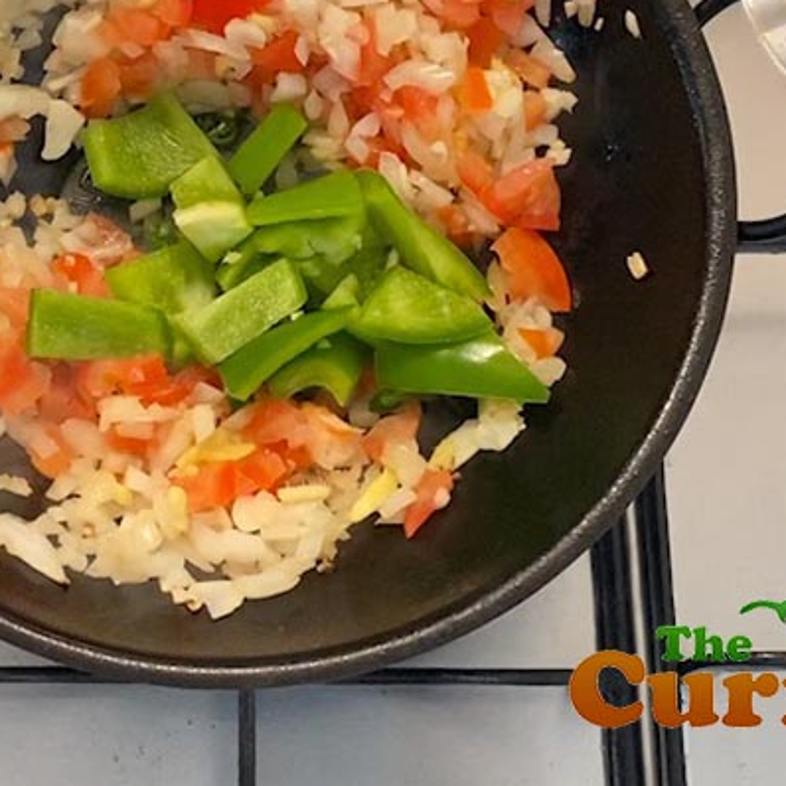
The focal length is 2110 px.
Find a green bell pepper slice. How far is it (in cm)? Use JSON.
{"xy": [457, 370], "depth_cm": 57.1}
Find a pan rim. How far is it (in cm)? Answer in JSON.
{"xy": [263, 664], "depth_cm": 51.9}
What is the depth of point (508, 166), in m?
0.600
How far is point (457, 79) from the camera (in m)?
0.598
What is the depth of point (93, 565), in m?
0.571
